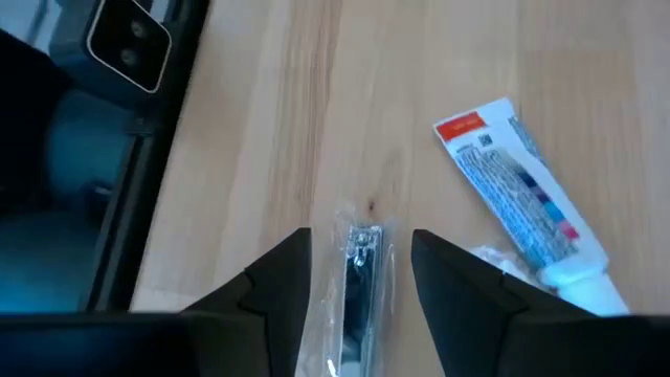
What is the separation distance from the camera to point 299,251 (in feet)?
0.284

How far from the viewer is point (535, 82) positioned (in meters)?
0.160

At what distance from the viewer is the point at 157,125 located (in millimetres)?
199

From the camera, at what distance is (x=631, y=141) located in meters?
0.144

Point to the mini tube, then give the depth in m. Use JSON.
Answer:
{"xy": [517, 202], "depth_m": 0.137}

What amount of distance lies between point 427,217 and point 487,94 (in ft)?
0.221

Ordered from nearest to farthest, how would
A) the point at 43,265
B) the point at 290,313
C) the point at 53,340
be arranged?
the point at 53,340 → the point at 290,313 → the point at 43,265

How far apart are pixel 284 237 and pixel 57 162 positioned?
166mm

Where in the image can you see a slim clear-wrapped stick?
(359,282)

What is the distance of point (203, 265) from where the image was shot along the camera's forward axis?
0.173 m

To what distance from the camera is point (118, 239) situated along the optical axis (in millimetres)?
185

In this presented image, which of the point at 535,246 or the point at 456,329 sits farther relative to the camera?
the point at 535,246

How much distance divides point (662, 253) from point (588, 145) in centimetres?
5.0

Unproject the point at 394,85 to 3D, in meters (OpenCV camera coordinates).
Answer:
(0.032, -0.053, 0.177)

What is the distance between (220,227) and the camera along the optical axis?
0.177 meters

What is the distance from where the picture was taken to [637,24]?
0.514 feet

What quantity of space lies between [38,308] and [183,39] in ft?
0.584

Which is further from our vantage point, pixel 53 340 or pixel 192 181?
pixel 192 181

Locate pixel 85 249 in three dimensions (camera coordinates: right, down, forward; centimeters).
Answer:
(-14.2, 3.6, 19.2)
